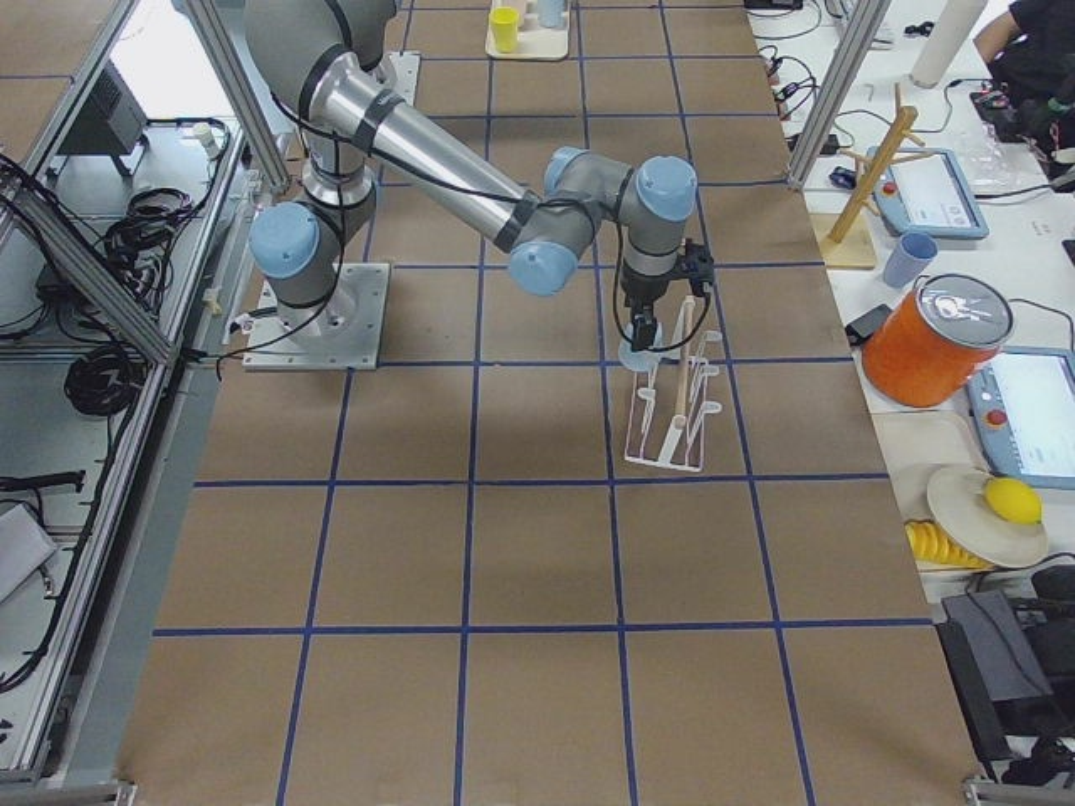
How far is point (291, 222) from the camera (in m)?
1.034
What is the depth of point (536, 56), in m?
1.651
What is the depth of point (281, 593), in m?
0.972
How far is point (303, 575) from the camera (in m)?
0.984
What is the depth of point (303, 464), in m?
1.082
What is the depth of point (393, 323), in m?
1.228
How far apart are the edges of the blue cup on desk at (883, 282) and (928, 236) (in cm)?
11.8
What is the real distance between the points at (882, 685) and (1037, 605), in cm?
29.8
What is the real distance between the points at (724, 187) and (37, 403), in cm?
205.9
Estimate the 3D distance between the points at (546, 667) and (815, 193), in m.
1.252
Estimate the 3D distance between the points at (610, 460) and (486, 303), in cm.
41.6
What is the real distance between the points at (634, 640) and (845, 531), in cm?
39.4
